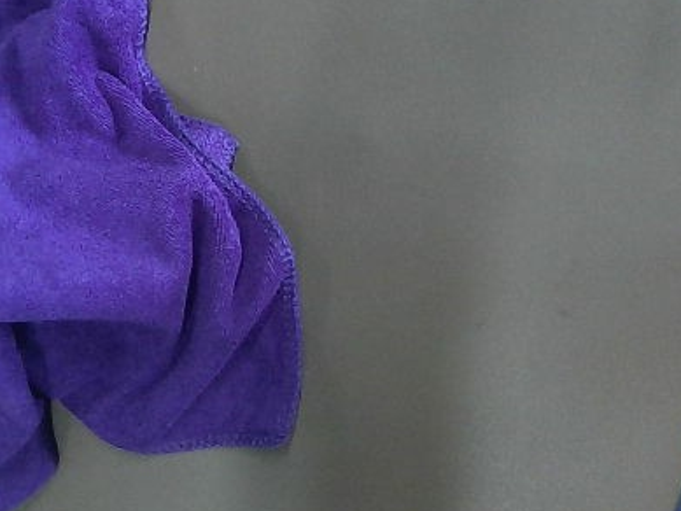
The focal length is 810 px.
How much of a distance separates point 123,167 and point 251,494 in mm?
146

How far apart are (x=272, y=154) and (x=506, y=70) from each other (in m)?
0.099

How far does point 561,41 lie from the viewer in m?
0.300

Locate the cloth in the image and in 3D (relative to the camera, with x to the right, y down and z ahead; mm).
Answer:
[102,235], at (-87, -8, 299)

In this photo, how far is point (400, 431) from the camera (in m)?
0.332

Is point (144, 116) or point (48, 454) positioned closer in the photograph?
point (144, 116)

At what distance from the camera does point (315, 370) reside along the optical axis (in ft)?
1.102

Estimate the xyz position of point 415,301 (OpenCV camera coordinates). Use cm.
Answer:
(3.0, 1.8, 32.4)

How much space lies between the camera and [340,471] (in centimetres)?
33.9

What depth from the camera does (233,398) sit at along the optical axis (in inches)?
13.37

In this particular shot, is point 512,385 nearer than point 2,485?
Yes

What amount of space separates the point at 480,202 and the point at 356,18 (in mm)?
88

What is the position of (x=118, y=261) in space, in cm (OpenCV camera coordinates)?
(-7.9, 0.2, 29.3)

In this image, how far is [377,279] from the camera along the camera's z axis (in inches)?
12.84

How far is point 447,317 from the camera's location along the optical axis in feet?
1.057

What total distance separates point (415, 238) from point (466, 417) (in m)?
0.074

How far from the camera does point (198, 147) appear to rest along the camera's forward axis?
0.316 m
